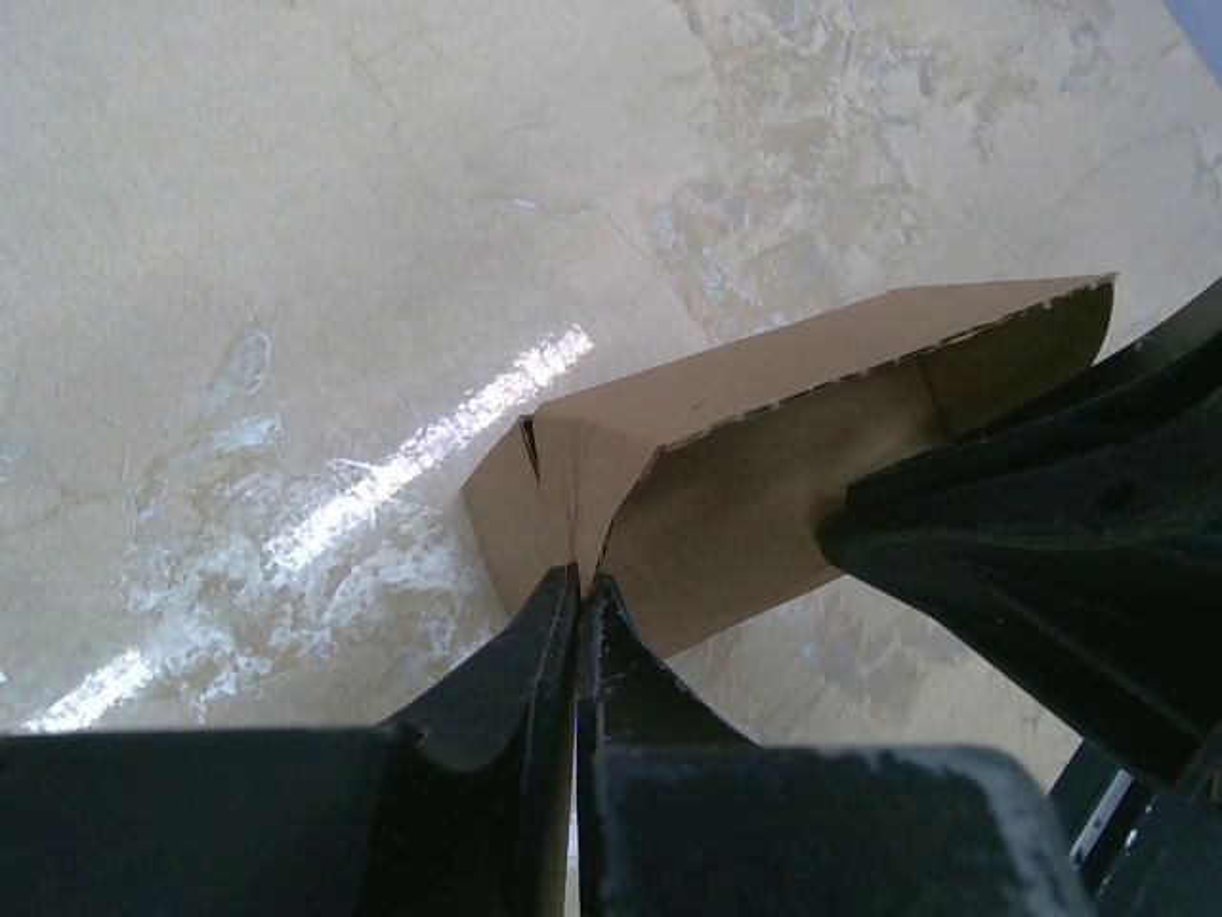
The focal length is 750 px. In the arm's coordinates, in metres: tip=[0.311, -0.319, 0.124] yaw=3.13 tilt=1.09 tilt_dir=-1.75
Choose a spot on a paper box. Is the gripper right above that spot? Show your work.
Paper box: pixel (684, 478)
Where the gripper would land: (497, 606)
Error right in the picture ≈ 0.028 m
Error up in the picture ≈ 0.026 m
Picture right, in the arm's axes = (cos(yaw), sin(yaw)) = (cos(3.13), sin(3.13)) = (-1.000, 0.012)
Picture up, in the arm's axes = (-sin(yaw), cos(yaw)) = (-0.012, -1.000)
Move = error right × picture right + error up × picture up = 0.028 × (-1.000, 0.012) + 0.026 × (-0.012, -1.000) = (-0.028, -0.026) m
Target = tip + move = (0.311, -0.319) + (-0.028, -0.026) = (0.283, -0.345) m
Distance to move = √((-0.028)² + (-0.026)²) = 0.038 m
Lined up (within 0.02 m)? 0.038 ≥ 0.02, so no
